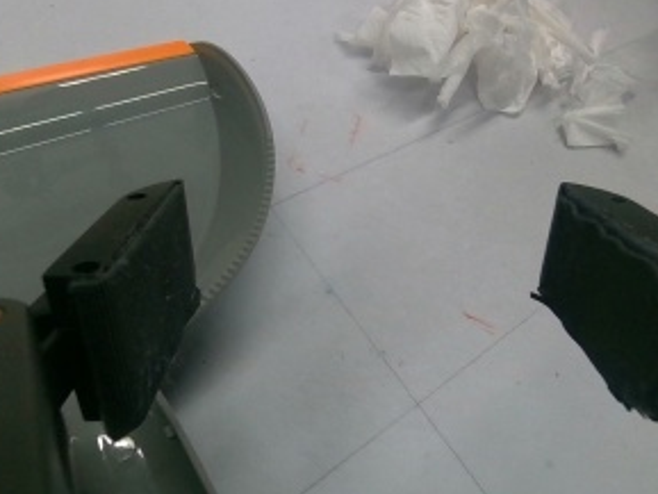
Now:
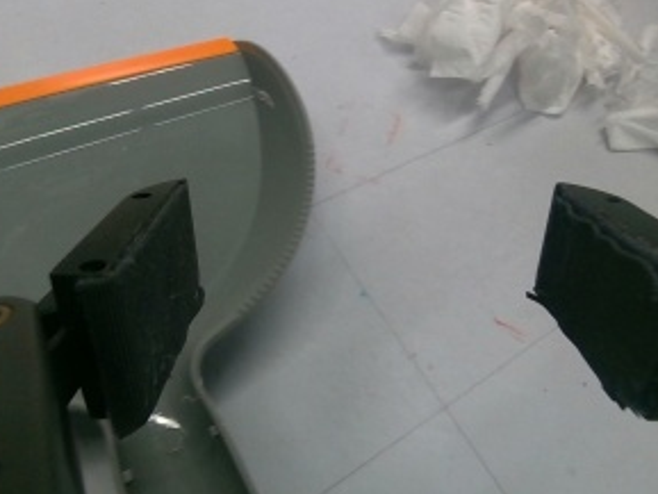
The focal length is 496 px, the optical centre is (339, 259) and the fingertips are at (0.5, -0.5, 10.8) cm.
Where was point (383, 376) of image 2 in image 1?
[352, 375]
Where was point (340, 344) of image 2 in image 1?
[306, 343]
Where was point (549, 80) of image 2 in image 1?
[506, 81]
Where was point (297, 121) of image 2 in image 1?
[257, 122]
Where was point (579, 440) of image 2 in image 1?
[555, 432]
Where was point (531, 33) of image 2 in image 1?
[487, 32]
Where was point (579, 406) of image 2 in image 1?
[553, 397]
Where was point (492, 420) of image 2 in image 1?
[467, 415]
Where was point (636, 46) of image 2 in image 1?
[586, 48]
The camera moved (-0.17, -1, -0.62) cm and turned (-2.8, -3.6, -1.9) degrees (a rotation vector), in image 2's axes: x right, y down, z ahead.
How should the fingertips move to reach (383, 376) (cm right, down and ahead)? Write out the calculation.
Match in image 1: (352, 375)
Lens distortion: small
Corrected for the turn = (352, 375) rotated by (2.8, 3.6, 1.9) degrees = (380, 351)
Disparity in y = 351 - 376 = -25 px
Pixels from centre = 351 - 259 = 92 px
Depth = (focal length * move down - pixels from centre * move ahead) / disparity = (496 * (-1) - 92 * (-0.62)) / (-25) = (-496 - (-57.04)) / (-25) = -438.96 / (-25) = 17.6 cm
Right of the camera = (x - centre x) * depth / focal length = (383 - 339) * 17.6 / 496 = 1.6 cm
Down from the camera = (y - centre y) * depth / focal length = (376 - 259) * 17.6 / 496 = 4.2 cm
Offset = (right, down, depth) - fingertips = (1.6, 4.2, 17.6) - (0.5, -0.5, 10.8) = (1.1, 4.7, 6.8) cm
Would the fingertips close on that exact spot? no
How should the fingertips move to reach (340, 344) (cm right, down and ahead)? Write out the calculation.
Match in image 1: (306, 343)
Lens distortion: small
Corrected for the turn = (306, 343) rotated by (2.8, 3.6, 1.9) degrees = (335, 317)
Disparity in y = 317 - 344 = -27 px
Pixels from centre = 317 - 259 = 58 px
Depth = (focal length * move down - pixels from centre * move ahead) / disparity = (496 * (-1) - 58 * (-0.62)) / (-27) = (-496 - (-35.96)) / (-27) = -460.04 / (-27) = 17.0 cm
Right of the camera = (x - centre x) * depth / focal length = (340 - 339) * 17.0 / 496 = 0.0 cm
Down from the camera = (y - centre y) * depth / focal length = (344 - 259) * 17.0 / 496 = 2.9 cm
Offset = (right, down, depth) - fingertips = (0.0, 2.9, 17.0) - (0.5, -0.5, 10.8) = (-0.5, 3.4, 6.2) cm
Would the fingertips close on that exact spot? no
